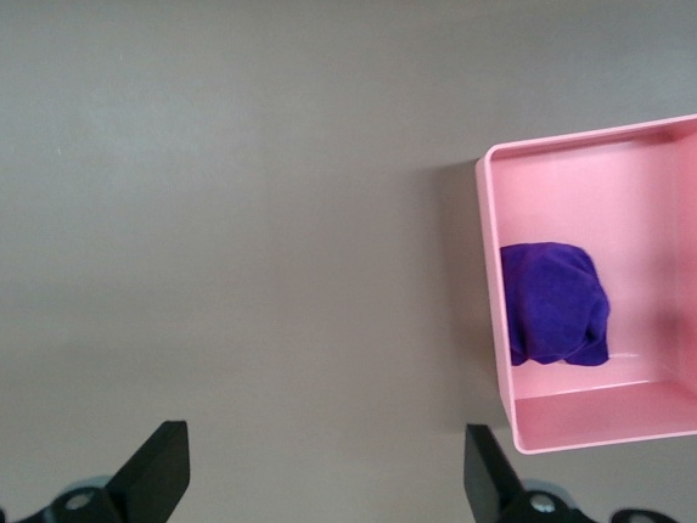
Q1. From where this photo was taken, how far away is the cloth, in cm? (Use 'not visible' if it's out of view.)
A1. It's roughly 50.9 cm from the lens.

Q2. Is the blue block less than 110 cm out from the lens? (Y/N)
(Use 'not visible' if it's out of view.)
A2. not visible

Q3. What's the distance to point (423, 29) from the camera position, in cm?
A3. Looks like 51.6 cm.

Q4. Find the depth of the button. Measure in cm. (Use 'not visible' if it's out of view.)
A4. not visible

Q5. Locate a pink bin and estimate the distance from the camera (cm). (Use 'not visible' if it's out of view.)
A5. (500, 335), 49.2 cm

